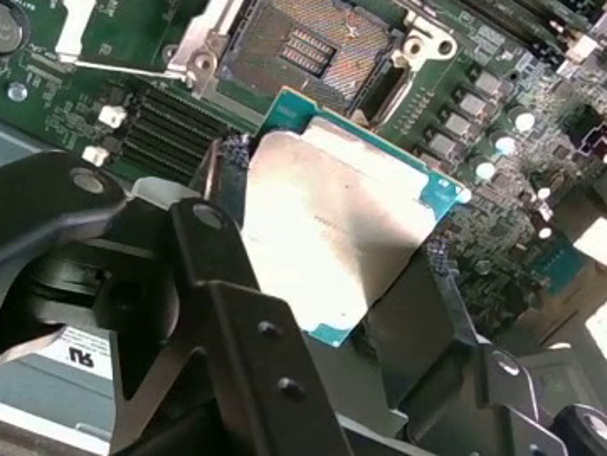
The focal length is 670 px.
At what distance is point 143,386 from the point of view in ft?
0.329

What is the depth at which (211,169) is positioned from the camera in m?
0.135

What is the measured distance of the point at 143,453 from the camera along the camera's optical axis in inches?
2.71

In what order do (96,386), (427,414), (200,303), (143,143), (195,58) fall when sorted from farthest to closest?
1. (143,143)
2. (195,58)
3. (96,386)
4. (427,414)
5. (200,303)

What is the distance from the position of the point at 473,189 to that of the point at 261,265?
0.177m

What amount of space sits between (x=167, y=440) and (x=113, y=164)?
23.6cm

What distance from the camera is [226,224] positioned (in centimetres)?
11.2

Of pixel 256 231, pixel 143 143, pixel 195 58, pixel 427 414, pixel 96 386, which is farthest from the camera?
pixel 143 143

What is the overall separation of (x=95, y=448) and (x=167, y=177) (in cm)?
14.8

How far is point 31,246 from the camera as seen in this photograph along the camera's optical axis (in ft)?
0.284

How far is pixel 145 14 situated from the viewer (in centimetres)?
26.5

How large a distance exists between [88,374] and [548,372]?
190mm

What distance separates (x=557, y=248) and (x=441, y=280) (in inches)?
7.88

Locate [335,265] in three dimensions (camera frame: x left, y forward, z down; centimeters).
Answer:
(-0.7, 15.4, 0.9)

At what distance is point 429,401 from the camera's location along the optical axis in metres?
0.127

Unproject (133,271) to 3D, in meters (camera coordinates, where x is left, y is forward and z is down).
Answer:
(0.027, 0.105, 0.007)

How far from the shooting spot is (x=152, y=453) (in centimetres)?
6.9

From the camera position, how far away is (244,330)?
8.4 centimetres

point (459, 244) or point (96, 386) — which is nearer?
point (96, 386)

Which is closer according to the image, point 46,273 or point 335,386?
point 46,273

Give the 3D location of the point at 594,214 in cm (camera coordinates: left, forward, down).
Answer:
(-12.4, 28.9, -0.5)

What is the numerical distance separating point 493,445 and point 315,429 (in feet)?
0.115
